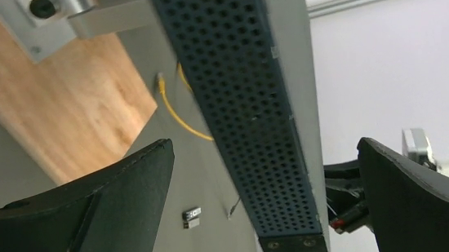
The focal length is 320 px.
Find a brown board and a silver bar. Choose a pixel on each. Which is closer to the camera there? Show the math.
Brown board: at (75, 108), depth ≈ 40.0 cm
Silver bar: at (126, 15), depth ≈ 34.9 cm
Comparison: 34.9 < 40.0
Closer to the camera: silver bar
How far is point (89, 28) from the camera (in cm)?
36.3
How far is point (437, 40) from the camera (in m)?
0.88
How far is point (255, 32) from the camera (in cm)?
12.4
